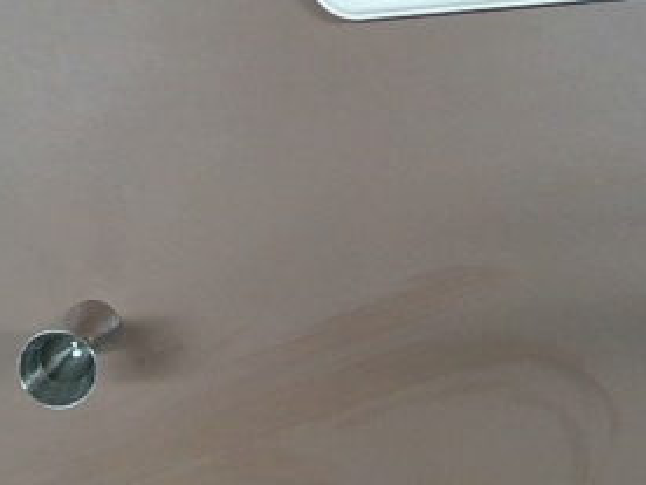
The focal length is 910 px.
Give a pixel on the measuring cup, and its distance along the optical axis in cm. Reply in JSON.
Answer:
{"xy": [57, 359], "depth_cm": 54.0}

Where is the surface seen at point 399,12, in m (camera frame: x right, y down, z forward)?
(0.051, -0.157, 0.624)

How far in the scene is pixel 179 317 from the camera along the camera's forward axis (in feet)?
2.111

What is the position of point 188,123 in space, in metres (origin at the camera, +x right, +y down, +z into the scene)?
(-0.094, -0.083, 0.626)

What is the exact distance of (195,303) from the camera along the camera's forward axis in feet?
2.109

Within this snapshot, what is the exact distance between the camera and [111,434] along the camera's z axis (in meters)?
0.651

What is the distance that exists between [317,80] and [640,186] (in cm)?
23.9

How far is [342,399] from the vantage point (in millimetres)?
660

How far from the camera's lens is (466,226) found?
65.0 cm

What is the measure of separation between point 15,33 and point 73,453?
0.992ft

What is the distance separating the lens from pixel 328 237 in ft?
2.112

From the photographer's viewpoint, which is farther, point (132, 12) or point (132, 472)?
point (132, 472)

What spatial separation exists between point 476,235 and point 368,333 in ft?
0.338

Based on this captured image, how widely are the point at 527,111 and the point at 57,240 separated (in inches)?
13.45

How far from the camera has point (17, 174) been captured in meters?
0.621

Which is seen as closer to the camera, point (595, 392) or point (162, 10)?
point (162, 10)

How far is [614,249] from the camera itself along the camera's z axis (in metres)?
0.661
